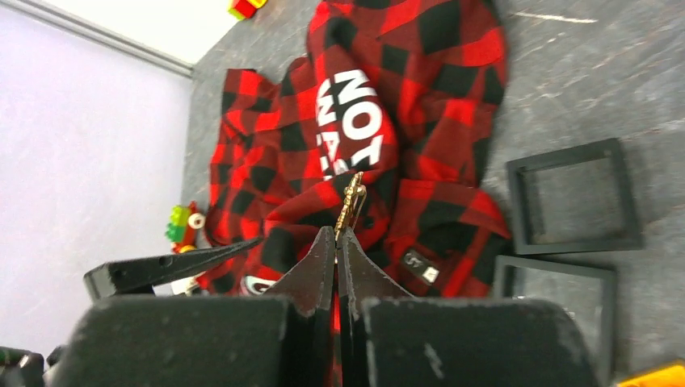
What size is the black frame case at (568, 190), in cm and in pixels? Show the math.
Actual span ~ 7.0 cm
Edges: (560, 150), (581, 252)
Span in the image = sqrt((581 - 560)**2 + (252 - 150)**2) = 104 px
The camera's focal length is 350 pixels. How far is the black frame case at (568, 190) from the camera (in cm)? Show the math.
Depth = focal length * actual span / span in the image = 350 * 7.0 / 104 = 23.6 cm
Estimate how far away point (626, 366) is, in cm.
20.9
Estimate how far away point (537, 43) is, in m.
0.278
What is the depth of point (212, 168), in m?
0.639
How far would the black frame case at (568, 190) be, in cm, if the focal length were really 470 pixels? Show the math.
Depth = focal length * actual span / span in the image = 470 * 7.0 / 104 = 31.6 cm
